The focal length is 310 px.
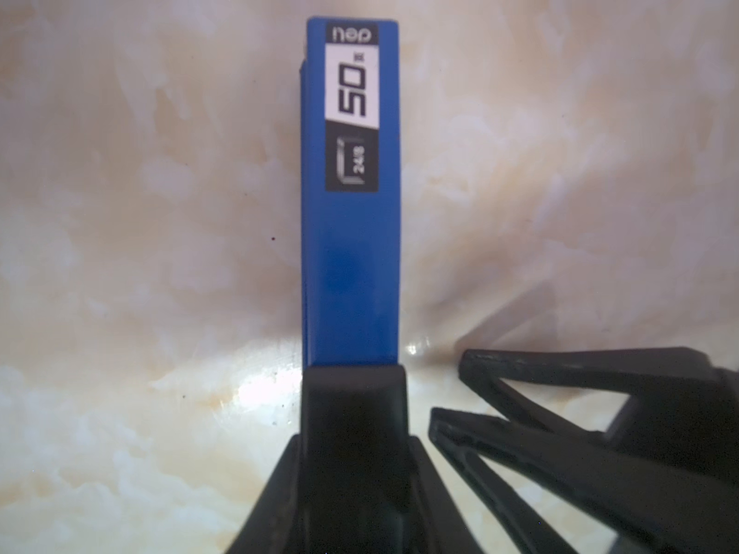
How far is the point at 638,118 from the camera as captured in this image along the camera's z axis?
0.457 feet

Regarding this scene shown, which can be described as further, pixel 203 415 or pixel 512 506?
pixel 203 415

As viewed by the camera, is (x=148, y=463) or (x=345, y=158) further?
(x=148, y=463)

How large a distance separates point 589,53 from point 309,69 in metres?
0.121

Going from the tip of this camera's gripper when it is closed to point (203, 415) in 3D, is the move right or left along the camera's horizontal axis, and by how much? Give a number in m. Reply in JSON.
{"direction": "left", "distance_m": 0.066}

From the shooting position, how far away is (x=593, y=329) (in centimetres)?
16.1

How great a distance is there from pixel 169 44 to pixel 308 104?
0.065m

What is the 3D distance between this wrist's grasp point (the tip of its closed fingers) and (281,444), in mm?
62

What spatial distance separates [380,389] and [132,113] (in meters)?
0.117

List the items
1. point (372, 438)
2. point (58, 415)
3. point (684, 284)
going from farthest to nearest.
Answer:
point (684, 284), point (58, 415), point (372, 438)

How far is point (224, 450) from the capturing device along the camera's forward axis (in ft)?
0.445

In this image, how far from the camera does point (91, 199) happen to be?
0.342 feet

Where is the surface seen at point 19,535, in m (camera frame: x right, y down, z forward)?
(-0.151, 0.104, 0.126)

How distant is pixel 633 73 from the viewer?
13.4cm

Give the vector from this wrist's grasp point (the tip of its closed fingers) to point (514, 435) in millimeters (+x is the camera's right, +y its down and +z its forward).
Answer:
(51, -4, 6)

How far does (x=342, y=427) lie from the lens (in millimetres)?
72

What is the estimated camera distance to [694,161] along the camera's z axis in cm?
15.0

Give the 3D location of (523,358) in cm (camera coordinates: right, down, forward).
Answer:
(6.3, 3.1, 13.1)

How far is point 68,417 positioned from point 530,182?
0.211 meters

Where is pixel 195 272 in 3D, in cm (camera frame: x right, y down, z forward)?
(-6.7, -0.2, 11.7)

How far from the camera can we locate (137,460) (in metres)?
0.129

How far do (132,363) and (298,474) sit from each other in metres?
0.090

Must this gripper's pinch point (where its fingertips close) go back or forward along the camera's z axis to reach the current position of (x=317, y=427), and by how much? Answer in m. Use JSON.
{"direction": "back", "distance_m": 0.022}

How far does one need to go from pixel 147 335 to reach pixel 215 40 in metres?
0.104

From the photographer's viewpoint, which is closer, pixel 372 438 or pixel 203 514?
pixel 372 438

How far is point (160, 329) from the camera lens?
0.119 metres

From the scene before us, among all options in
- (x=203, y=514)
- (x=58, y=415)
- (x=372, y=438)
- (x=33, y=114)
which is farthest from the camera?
(x=203, y=514)
